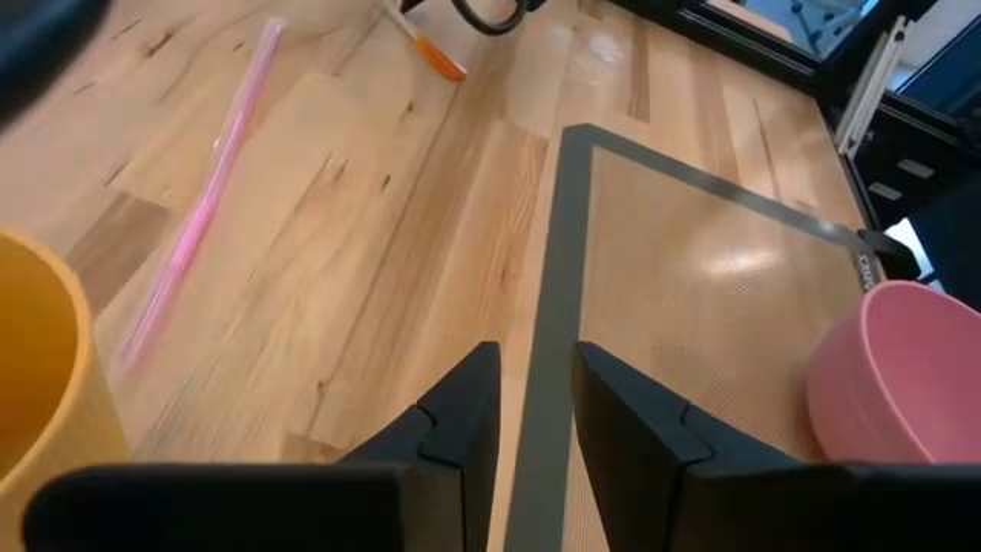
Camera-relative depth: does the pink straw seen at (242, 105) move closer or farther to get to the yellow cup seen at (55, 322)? Closer.
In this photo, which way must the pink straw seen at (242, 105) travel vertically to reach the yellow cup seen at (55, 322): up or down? Down.
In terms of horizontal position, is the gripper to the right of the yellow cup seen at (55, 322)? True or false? True.
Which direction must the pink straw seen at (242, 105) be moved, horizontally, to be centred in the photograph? Right.
